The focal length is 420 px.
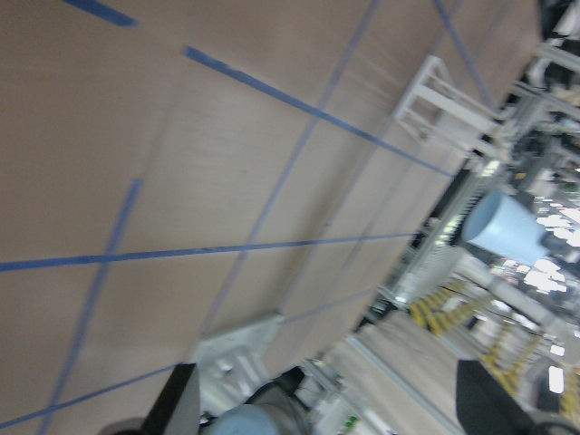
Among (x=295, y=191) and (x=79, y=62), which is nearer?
(x=79, y=62)

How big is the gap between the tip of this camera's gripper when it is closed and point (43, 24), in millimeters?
287

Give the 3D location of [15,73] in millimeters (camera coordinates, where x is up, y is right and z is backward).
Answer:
(100, -190, -287)

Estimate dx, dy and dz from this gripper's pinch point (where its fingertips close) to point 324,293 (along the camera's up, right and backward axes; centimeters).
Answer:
(-9.4, 5.4, -70.1)

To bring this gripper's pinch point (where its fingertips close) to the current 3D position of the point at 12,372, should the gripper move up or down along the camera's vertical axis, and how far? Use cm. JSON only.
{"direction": "down", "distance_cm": 10.5}

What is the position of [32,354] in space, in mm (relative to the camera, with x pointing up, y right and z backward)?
(-144, -276, -444)

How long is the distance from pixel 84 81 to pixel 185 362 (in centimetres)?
47.4

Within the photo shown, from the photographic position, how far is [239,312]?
0.68 metres

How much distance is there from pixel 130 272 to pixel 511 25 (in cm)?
71.5

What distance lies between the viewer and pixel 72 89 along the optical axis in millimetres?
317

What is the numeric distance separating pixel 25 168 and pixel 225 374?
0.54m

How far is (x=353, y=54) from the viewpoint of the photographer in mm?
497

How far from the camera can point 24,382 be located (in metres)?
0.46

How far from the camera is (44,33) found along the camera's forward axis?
0.934 ft

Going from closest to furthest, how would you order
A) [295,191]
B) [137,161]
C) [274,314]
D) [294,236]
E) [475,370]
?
[475,370], [137,161], [295,191], [294,236], [274,314]

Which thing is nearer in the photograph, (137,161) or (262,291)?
(137,161)

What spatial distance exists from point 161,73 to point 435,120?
520 mm

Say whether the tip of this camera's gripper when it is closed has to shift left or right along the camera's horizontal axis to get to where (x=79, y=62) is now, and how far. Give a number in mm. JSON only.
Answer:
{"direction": "left", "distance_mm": 169}

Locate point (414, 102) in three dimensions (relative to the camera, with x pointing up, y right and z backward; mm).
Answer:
(180, 189, -649)

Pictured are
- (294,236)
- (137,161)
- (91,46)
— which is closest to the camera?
(91,46)

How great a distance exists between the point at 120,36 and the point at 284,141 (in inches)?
9.01

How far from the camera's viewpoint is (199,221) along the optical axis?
49.2 centimetres

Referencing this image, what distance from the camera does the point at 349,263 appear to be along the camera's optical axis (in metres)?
0.86

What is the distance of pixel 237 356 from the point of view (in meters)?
0.76

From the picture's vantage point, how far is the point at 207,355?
0.69 m

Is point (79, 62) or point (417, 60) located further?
point (417, 60)

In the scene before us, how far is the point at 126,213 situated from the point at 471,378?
0.36 m
